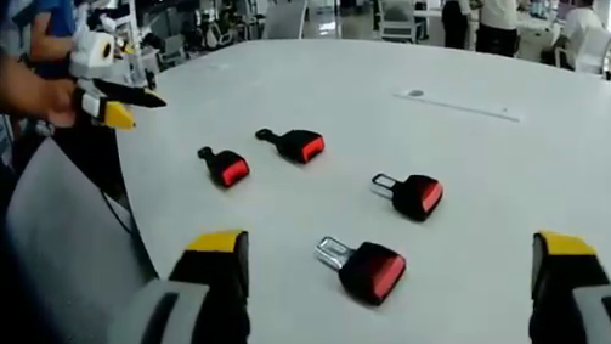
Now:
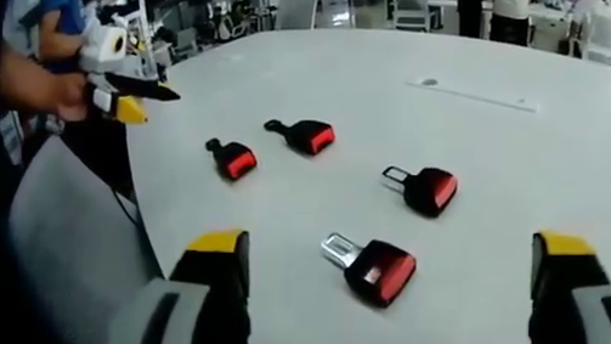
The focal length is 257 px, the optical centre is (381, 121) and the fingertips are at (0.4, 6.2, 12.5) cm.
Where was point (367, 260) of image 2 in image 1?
[359, 262]
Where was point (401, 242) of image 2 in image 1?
[391, 244]
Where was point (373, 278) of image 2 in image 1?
[366, 279]
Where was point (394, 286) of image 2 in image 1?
[385, 286]
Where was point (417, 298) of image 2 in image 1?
[407, 298]
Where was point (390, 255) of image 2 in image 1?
[381, 257]
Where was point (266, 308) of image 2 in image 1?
[263, 311]
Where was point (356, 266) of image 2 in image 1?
[348, 268]
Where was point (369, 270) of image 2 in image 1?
[362, 271]
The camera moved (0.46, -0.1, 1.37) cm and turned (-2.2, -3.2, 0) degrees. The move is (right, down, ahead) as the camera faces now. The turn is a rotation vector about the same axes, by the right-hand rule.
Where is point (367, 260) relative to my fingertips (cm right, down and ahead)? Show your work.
Same point in image 1: (359, 262)
Lens distortion: noticeable, but triangulation still works here
With the camera's turn undone = (359, 262) rotated by (2.2, 3.2, 0) degrees = (374, 249)
Parallax in y = 249 − 260 = -11 px
Pixels from centre = 249 − 121 = 128 px
Depth = (focal length × move down − pixels from centre × move ahead) / parallax = (257 × (-0.1) − 128 × 1.37) / (-11) = (-25.7 − 175.36) / (-11) = -201.06 / (-11) = 18.3 cm
Right of the camera ≈ -1.1 cm
Down from the camera ≈ 11.0 cm
Offset = (right, down, depth) − fingertips = (-1.1, 11.0, 18.3) − (0.4, 6.2, 12.5) = (-1.5, 4.8, 5.8) cm
Is that point where the fingertips would close? no
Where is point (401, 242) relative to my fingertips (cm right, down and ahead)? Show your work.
Same point in image 1: (391, 244)
Lens distortion: small
With the camera's turn undone = (391, 244) rotated by (2.2, 3.2, 0) degrees = (405, 233)
Parallax in y = 233 − 242 = -9 px, too small to triangulate
Depth by eye ≈ 23.4 cm
Right of the camera ≈ 2.0 cm
Down from the camera ≈ 11.9 cm
Offset = (right, down, depth) − fingertips = (2.0, 11.9, 23.4) − (0.4, 6.2, 12.5) = (1.6, 5.7, 10.9) cm
Is that point where the fingertips would close? no
